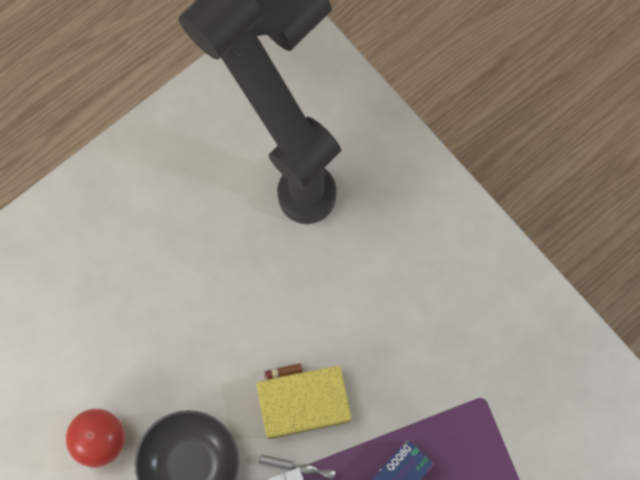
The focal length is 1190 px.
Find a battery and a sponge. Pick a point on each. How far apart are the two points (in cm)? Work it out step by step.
Battery: pixel (283, 371), depth ≈ 156.1 cm
Sponge: pixel (303, 402), depth ≈ 153.2 cm
Offset in the image plane ≈ 4.5 cm
Depth offset = 156.1 - 153.2 = 2.9 cm
Total distance = √(offset in the image plane² + depth offset²) = √(4.5² + 2.9²) = 5.4 cm
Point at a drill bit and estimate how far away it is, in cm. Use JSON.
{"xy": [291, 465], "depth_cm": 153.3}
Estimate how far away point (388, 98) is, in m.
1.668
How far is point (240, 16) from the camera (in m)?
1.243
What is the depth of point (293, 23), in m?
1.331
